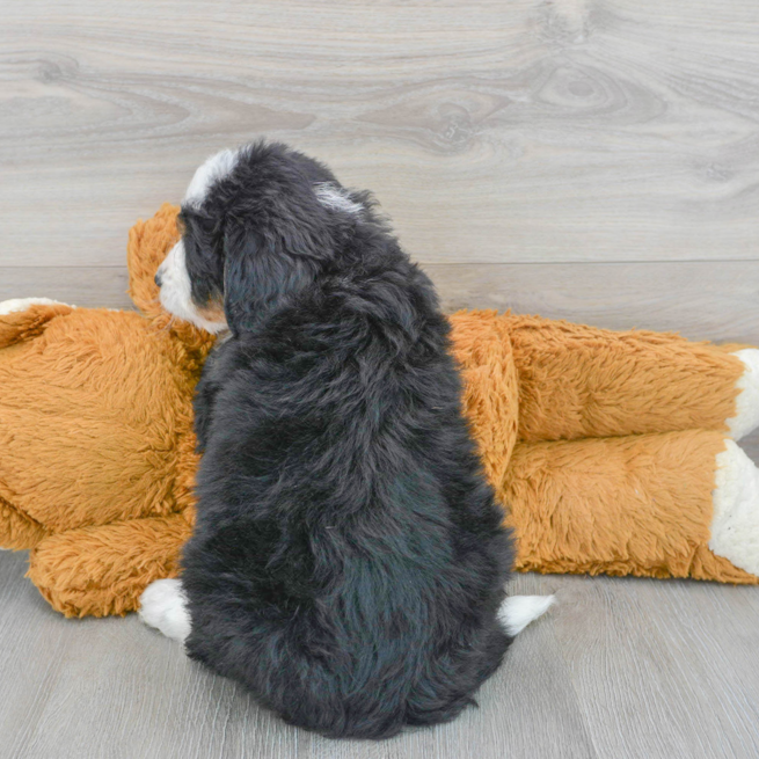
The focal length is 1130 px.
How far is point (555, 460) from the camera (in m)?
0.681
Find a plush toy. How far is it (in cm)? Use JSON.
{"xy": [526, 414], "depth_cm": 68.5}
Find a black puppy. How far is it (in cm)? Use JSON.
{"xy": [327, 462], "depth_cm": 53.7}
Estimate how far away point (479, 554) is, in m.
0.554
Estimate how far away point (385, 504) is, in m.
0.537
